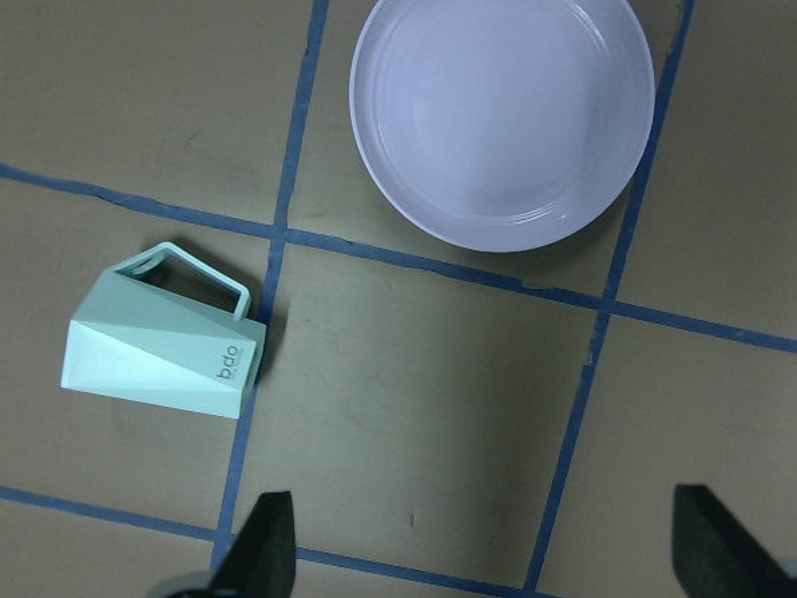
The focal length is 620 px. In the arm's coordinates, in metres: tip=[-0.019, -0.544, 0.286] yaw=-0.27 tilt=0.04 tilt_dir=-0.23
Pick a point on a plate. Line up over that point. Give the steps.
Plate: pixel (503, 70)
Spot straight below the gripper: (437, 313)
Error right in the image ≈ 0.049 m
Error up in the image ≈ 0.168 m
Image right, in the arm's axes = (cos(yaw), sin(yaw)) = (cos(-0.27), sin(-0.27)) = (0.964, -0.267)
Image up, in the arm's axes = (-sin(yaw), cos(yaw)) = (0.267, 0.964)
Move = error right × image right + error up × image up = 0.049 × (0.964, -0.267) + 0.168 × (0.267, 0.964) = (0.092, 0.149) m
Target = tip + move = (-0.019, -0.544) + (0.092, 0.149) = (0.073, -0.395) m
Length of the move = √(0.092² + 0.149²) = 0.175 m
Lined up before the move (within 0.02 m)? 0.175 ≥ 0.02, so no
